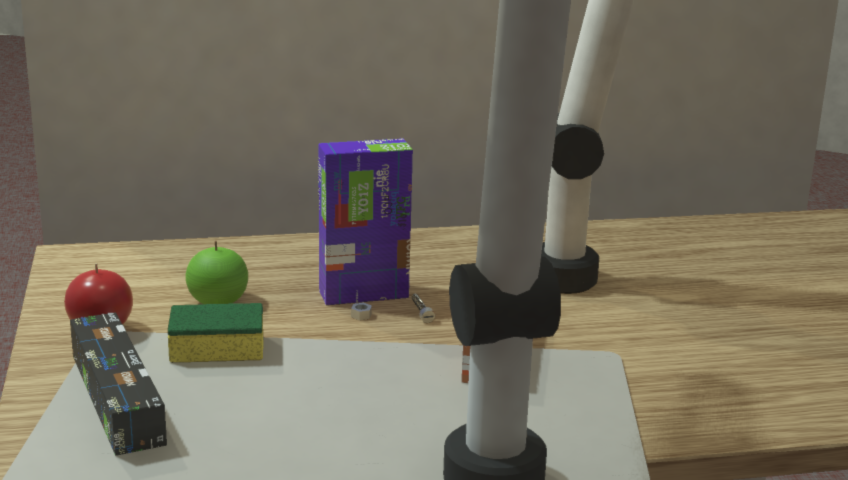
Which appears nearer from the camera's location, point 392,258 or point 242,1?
point 392,258

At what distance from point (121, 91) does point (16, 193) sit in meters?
2.177

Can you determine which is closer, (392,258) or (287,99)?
(392,258)

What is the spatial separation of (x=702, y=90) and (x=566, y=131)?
1.581ft

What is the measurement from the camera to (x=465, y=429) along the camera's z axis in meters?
1.016

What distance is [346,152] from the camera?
1258 millimetres

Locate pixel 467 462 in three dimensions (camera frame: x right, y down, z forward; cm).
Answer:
(3.4, 17.2, 97.1)

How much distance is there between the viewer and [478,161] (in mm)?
1682

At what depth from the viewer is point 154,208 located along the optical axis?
162.0 cm

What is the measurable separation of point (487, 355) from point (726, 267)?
579mm

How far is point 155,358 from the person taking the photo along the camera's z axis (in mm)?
1189

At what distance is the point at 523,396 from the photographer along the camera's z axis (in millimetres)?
965

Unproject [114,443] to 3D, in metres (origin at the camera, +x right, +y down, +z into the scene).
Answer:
(-0.252, 0.166, 1.024)

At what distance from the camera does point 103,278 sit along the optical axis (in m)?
1.213

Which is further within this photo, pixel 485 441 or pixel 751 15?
pixel 751 15

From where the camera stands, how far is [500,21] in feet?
2.761

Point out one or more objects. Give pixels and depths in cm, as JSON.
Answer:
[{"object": "nut", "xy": [361, 311], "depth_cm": 128.0}]

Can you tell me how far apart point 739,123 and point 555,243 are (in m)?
0.509
